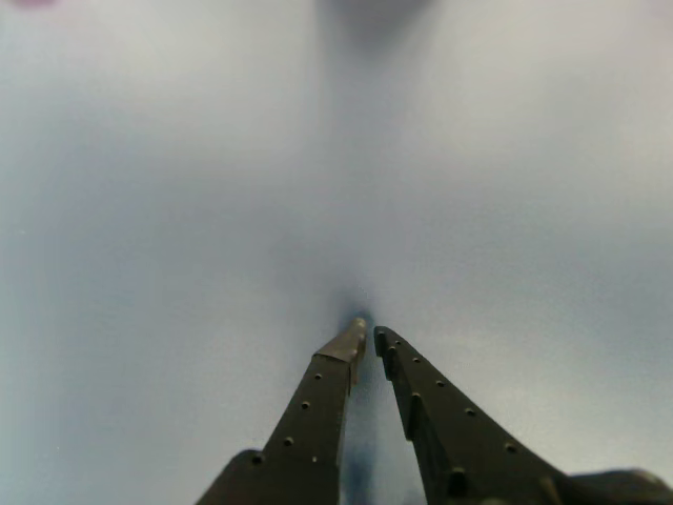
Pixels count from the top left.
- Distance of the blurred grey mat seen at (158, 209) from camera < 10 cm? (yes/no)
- no
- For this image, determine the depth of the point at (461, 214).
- about 12.2 cm
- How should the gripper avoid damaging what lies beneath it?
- Avoid scraping the fingertips across it.
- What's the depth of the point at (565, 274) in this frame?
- about 11.7 cm
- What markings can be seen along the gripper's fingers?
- Small round holes are spaced along the fingers.
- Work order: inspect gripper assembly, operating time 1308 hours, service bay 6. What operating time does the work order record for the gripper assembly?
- The work order records an operating time of 1308 hours.
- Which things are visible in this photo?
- Two dark gripper fingers, a smooth pale grey surface and a blurred reddish patch at the edge are visible.
